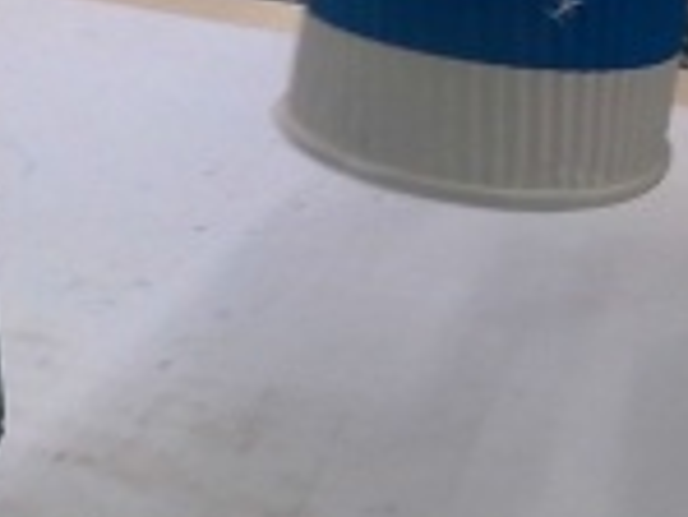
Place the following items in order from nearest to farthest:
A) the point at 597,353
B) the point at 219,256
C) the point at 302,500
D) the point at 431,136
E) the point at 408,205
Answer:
the point at 431,136, the point at 302,500, the point at 597,353, the point at 219,256, the point at 408,205

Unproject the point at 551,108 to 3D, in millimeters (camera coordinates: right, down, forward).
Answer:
(33, -24, 166)

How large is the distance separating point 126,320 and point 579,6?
0.20 meters

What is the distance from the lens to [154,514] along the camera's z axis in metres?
0.25

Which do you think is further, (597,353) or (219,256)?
(219,256)

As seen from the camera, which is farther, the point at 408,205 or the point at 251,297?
the point at 408,205

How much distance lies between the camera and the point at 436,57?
0.16 m

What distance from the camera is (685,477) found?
27.7 cm

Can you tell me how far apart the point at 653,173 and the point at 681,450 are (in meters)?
0.13

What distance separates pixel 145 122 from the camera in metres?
0.45

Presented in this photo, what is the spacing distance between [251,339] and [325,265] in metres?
0.05

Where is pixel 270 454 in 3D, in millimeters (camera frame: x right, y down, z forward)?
(-20, 52, 268)

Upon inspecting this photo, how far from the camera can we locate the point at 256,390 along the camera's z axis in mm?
292

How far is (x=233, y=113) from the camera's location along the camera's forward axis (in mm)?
462

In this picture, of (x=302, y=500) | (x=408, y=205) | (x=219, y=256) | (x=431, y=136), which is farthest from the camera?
(x=408, y=205)

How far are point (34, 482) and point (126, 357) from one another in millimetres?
57

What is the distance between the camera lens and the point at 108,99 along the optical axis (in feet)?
1.52

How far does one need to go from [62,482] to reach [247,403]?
0.06m

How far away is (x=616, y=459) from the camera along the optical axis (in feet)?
0.92

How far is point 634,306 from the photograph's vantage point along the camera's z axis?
35.0 centimetres

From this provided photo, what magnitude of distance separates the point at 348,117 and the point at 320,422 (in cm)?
12.7

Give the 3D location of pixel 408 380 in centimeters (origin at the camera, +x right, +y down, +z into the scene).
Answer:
(1.9, 3.6, 30.2)

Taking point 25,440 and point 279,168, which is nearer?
point 25,440
